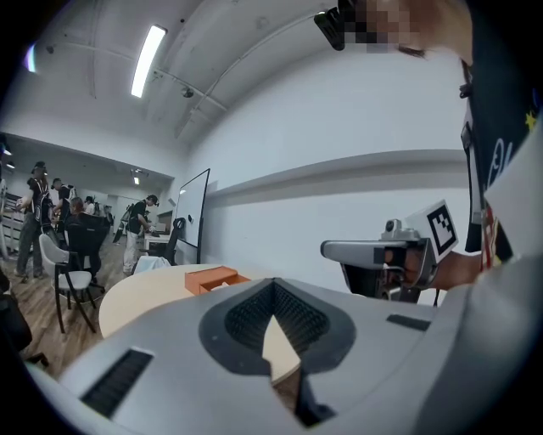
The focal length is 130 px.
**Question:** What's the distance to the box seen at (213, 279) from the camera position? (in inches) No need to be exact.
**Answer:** Roughly 22 in from the viewpoint.

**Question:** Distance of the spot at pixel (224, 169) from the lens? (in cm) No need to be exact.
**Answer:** I'd say 140 cm.

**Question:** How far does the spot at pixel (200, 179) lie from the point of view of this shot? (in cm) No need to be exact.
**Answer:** That's 147 cm.

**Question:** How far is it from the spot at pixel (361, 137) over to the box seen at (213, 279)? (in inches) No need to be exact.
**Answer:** It comes to 43 in.

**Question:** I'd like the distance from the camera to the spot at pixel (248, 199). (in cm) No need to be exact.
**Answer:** Roughly 130 cm from the viewpoint.

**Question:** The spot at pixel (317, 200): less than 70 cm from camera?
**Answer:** no

